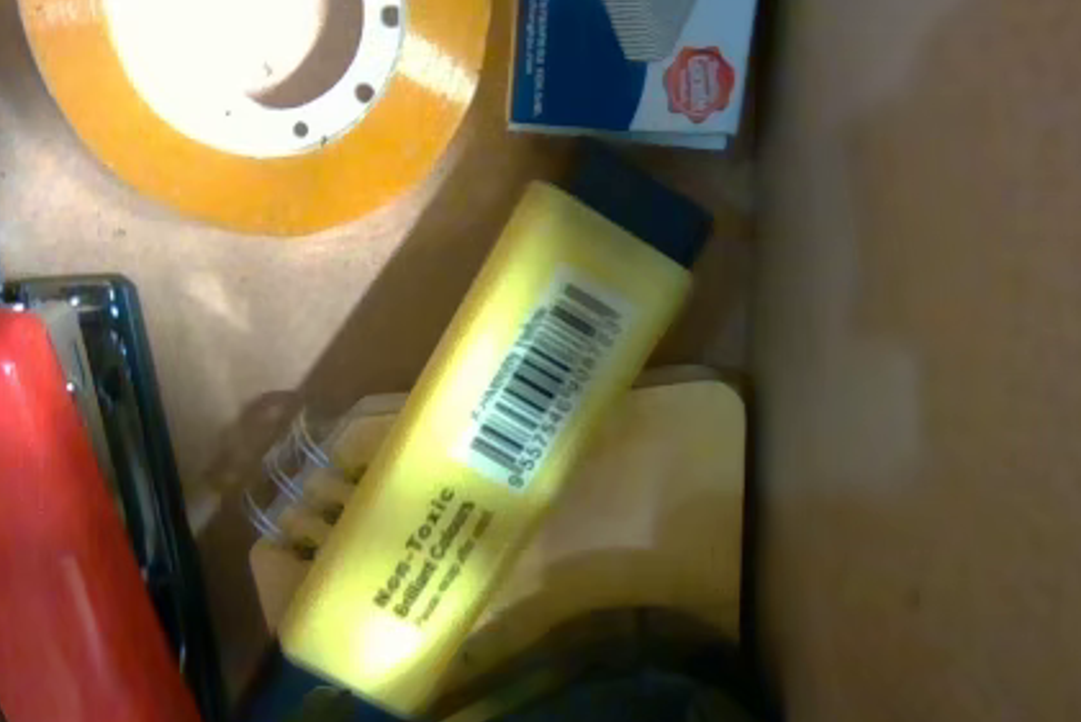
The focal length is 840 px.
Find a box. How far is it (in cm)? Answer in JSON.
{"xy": [630, 39], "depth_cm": 10.4}
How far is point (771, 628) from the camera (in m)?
0.133
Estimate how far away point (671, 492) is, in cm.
13.2
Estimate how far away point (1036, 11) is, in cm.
5.9
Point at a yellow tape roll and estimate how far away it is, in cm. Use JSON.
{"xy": [270, 170], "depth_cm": 11.0}
